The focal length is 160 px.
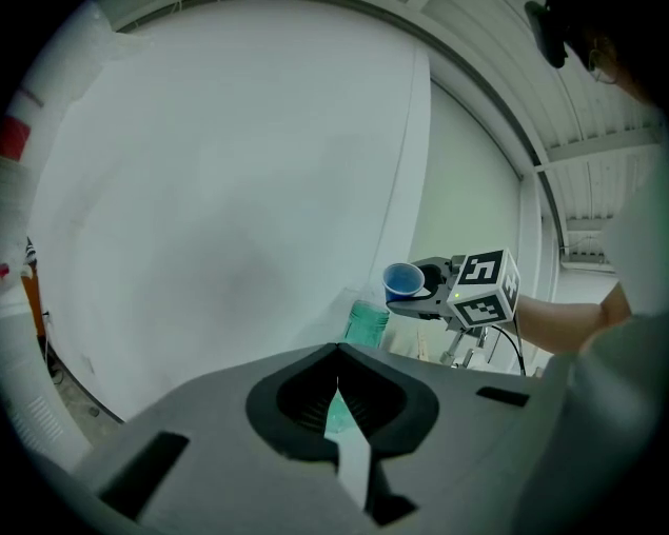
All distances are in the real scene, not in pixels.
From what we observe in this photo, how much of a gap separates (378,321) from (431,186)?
69.1 cm

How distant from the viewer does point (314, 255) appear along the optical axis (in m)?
0.339

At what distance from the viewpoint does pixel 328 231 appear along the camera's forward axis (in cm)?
34.1

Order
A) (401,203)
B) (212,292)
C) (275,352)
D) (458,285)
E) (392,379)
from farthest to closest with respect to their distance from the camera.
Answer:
(401,203)
(275,352)
(212,292)
(458,285)
(392,379)

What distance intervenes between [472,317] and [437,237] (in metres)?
0.580

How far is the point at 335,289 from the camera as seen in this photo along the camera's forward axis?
0.356 meters

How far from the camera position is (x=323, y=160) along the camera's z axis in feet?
1.069

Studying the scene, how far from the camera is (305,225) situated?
0.329 metres

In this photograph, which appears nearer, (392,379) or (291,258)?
(392,379)

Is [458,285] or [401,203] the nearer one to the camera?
[458,285]

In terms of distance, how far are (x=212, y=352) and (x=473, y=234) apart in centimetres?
119.7

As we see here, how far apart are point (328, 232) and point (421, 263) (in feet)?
0.665

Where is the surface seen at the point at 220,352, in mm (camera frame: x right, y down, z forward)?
(-269, 201, 304)

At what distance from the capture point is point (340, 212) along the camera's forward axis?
0.345 m

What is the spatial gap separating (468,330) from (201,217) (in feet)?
1.758

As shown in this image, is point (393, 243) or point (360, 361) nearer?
point (360, 361)

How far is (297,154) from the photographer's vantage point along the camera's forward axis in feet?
1.021

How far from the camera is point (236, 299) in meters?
0.308

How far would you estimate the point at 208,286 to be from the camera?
0.954 feet

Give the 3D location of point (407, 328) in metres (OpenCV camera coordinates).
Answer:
(0.269, 0.226, 0.539)

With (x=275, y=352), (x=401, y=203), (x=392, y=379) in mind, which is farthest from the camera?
(x=401, y=203)

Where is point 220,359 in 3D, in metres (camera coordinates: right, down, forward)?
(-0.274, 0.223, 0.305)

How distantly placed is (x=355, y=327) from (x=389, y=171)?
0.383m
